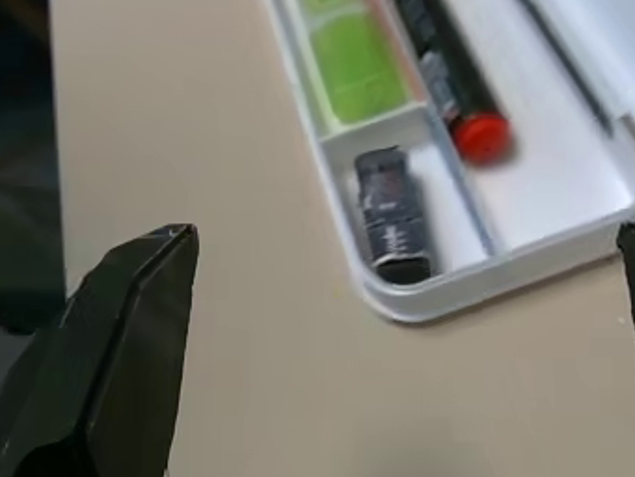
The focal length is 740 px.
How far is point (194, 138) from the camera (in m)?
0.255
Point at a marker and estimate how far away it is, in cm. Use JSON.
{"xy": [460, 95], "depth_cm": 22.2}
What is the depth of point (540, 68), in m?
0.239
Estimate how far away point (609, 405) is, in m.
0.177
